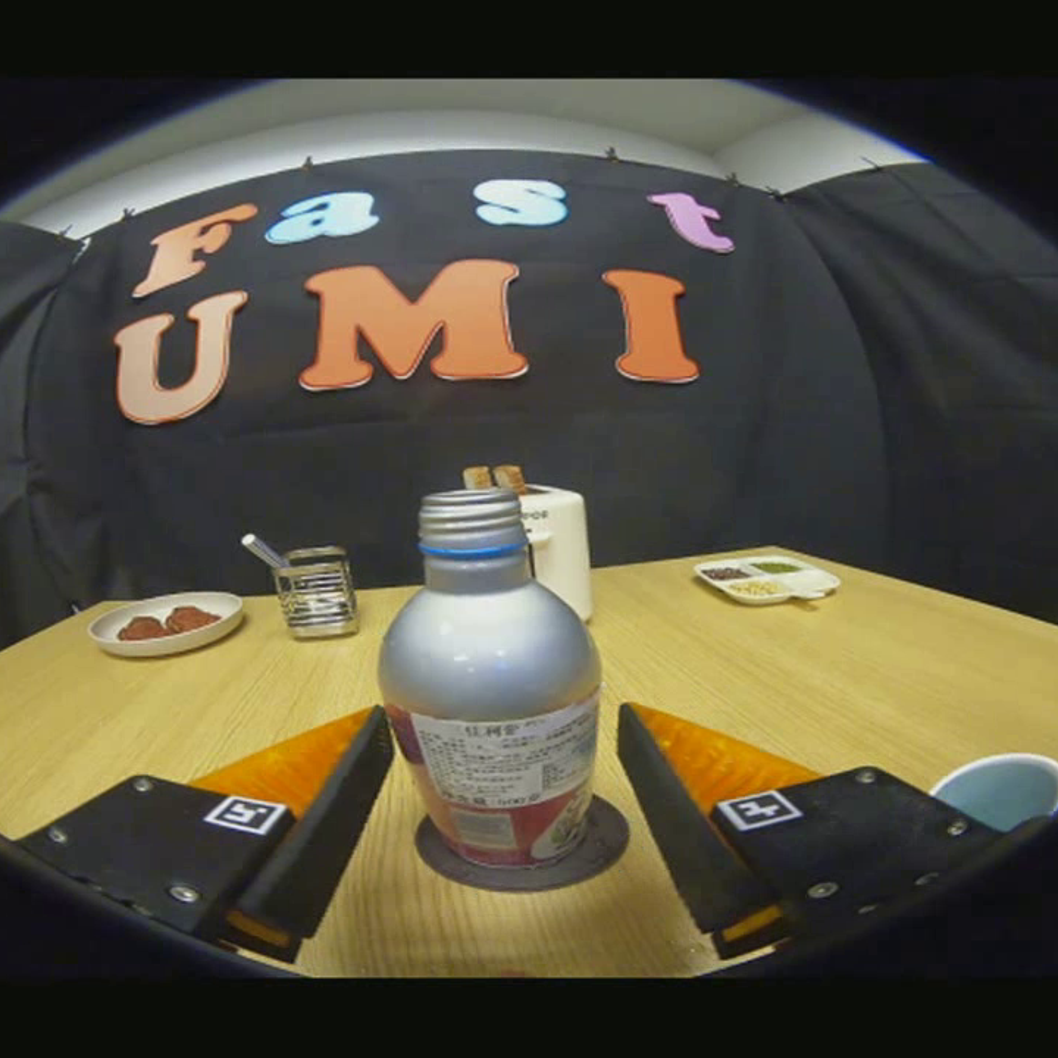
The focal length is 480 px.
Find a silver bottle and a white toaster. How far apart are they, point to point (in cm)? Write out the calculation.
Silver bottle: at (491, 691), depth ≈ 10.5 cm
White toaster: at (562, 547), depth ≈ 39.1 cm
Offset across the image ≈ 7.1 cm
Depth offset = 39.1 − 10.5 = 28.6 cm
Total distance = √(offset across the image² + depth offset²) = √(7.1² + 28.6²) = 29.5 cm
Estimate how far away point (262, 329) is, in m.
0.57
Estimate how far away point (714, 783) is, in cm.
8.0
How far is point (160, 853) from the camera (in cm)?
4.7
